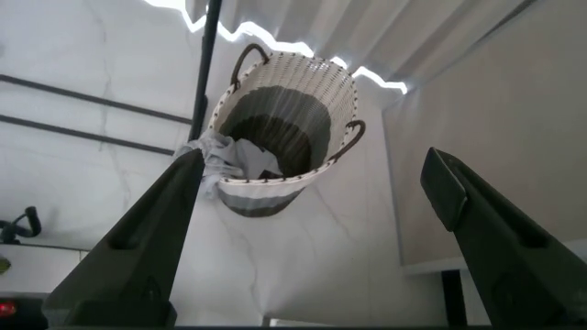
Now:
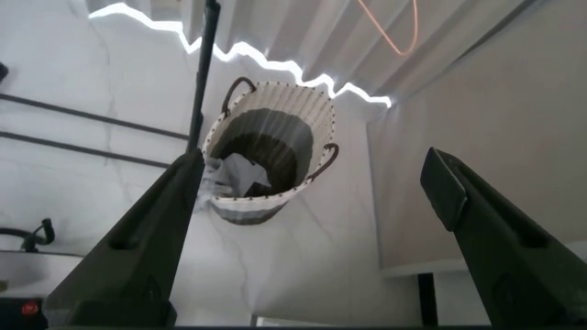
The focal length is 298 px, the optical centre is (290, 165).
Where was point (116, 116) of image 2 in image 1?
[114, 98]
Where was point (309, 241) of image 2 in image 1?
[324, 235]
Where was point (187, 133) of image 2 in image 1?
[190, 117]
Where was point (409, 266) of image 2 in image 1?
[435, 262]
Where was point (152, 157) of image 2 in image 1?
[152, 142]
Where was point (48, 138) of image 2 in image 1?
[36, 121]
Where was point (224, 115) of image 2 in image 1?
[233, 87]
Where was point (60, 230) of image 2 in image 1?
[48, 221]
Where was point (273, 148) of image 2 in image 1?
[285, 133]
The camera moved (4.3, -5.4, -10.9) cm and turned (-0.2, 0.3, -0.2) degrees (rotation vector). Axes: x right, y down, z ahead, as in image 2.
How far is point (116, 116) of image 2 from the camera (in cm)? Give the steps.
Match in image 1: (114, 98)
Lens distortion: small
With the camera's turn undone = (114, 98) rotated by (0.2, -0.3, 0.2) degrees = (112, 96)
Parallax in y = 96 - 116 = -20 px
Pixels from centre = 96 - 165 = -69 px
Depth = (focal length * move down - pixels from centre * move ahead) / parallax = (298 * (-5.4) - (-69) * (-10.9)) / (-20) = (-1609.2 - 752.1) / (-20) = -2361.3 / (-20) = 118.1 cm
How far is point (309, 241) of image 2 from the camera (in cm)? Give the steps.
Match in image 1: (324, 235)
Lens distortion: small
With the camera's turn undone = (324, 235) rotated by (0.2, -0.3, 0.2) degrees = (322, 234)
Parallax in x = 322 - 309 = 13 px
Pixels from centre = 322 - 290 = 32 px
Depth = (focal length * move right - pixels from centre * move ahead) / parallax = (298 * 4.3 - 32 * (-10.9)) / 13 = (1281.4 - (-348.8)) / 13 = 1630.2 / 13 = 125.4 cm
